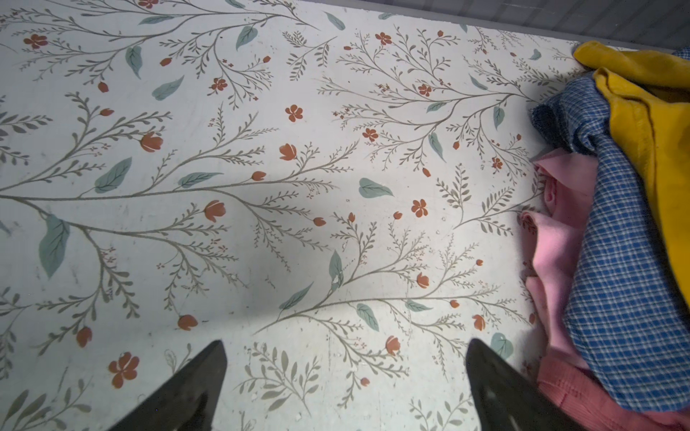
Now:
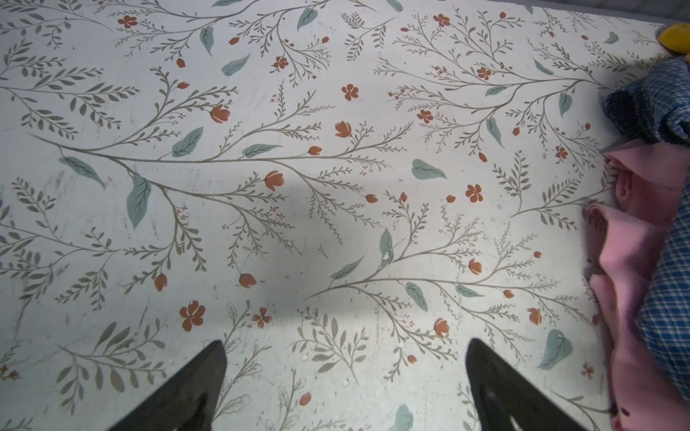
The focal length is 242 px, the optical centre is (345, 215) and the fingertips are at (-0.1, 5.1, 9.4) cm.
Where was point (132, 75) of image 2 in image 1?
[43, 103]
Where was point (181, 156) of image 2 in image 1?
[106, 191]
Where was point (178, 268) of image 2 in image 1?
[105, 318]
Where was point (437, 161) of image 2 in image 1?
[383, 178]
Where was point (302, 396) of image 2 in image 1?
out of view
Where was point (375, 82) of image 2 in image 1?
[319, 102]
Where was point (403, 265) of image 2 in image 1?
[353, 287]
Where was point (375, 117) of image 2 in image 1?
[320, 138]
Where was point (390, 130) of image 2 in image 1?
[336, 150]
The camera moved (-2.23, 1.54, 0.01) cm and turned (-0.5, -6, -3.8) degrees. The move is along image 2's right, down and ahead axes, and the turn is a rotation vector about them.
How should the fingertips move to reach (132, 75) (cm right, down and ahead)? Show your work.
In image 1: (43, 103)
Lens distortion: small
Corrected for the turn = (43, 103) rotated by (0.5, 6, 3.8) degrees = (106, 96)
Disparity in x = 106 − 132 = -26 px
Pixels from centre = 106 − 345 = -239 px
Depth = (focal length × move right − pixels from centre × move ahead) / disparity = (242 × (-2.23) − (-239) × 0.01) / (-26) = (-539.66 − (-2.39)) / (-26) = -537.27 / (-26) = 20.7 cm
Right of the camera ≈ -18.3 cm
Down from the camera ≈ -11.2 cm
Offset = (right, down, depth) − fingertips = (-18.3, -11.2, 20.7) − (-0.1, 5.1, 9.4) = (-18.2, -16.3, 11.3) cm
Would closing now pinch that exact spot? no
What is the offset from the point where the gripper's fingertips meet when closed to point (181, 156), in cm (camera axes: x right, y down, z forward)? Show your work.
In image 1: (106, 191)
Lens distortion: small
Corrected for the turn = (106, 191) rotated by (0.5, 6, 3.8) degrees = (153, 177)
Disparity in x = 153 − 181 = -28 px
Pixels from centre = 153 − 345 = -192 px
Depth = (focal length × move right − pixels from centre × move ahead) / disparity = (242 × (-2.23) − (-192) × 0.01) / (-28) = (-539.66 − (-1.92)) / (-28) = -537.74 / (-28) = 19.2 cm
Right of the camera ≈ -13.0 cm
Down from the camera ≈ -4.4 cm
Offset = (right, down, depth) − fingertips = (-13.0, -4.4, 19.2) − (-0.1, 5.1, 9.4) = (-12.9, -9.5, 9.8) cm
Would closing now pinch that exact spot? no
